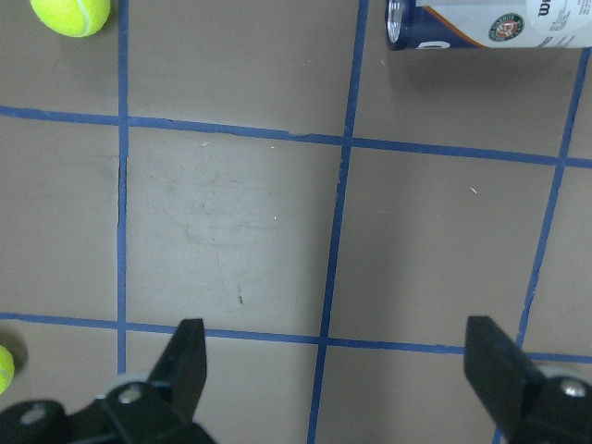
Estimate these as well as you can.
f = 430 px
Q1. Sideways move to line up with the can near [418, 23], please. In mm, please. Use signs: + is right.
A1. 84

Q2. Along the gripper's pointing direction, how far is the fingertip plane from the can near [418, 23], in mm?
A2. 262

Q3. How far above or below the gripper's pointing line is the can near [418, 23] in the wrist camera image, in mm? Count up as positive.
A3. 162

